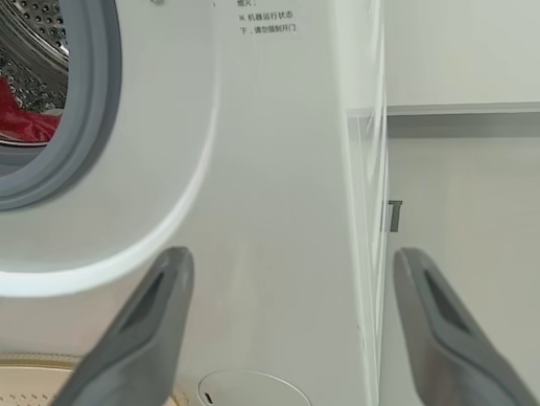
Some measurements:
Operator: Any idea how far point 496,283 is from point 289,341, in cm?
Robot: Around 32.0 cm.
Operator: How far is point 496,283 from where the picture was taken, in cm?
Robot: Around 56.3 cm.
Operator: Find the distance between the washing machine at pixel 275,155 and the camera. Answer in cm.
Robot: Around 26.4 cm.
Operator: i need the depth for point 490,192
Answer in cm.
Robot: Around 70.1 cm.
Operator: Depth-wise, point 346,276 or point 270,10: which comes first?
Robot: Point 270,10.
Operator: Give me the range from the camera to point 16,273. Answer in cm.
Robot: Around 37.3 cm.
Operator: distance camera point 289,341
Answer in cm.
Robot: Around 34.7 cm.
